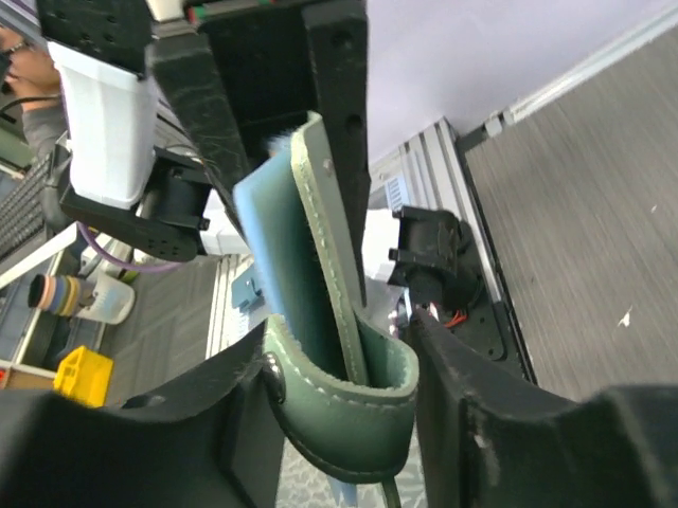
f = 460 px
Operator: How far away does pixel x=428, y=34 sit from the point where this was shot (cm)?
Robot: 61.9 cm.
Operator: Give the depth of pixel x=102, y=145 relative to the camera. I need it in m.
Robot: 0.356 m.
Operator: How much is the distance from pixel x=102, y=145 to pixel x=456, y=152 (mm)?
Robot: 490 mm.
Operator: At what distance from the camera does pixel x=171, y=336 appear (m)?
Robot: 2.852 m.
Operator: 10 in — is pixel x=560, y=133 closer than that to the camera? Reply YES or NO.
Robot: NO.
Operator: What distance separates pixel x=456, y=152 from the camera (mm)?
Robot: 685 mm.
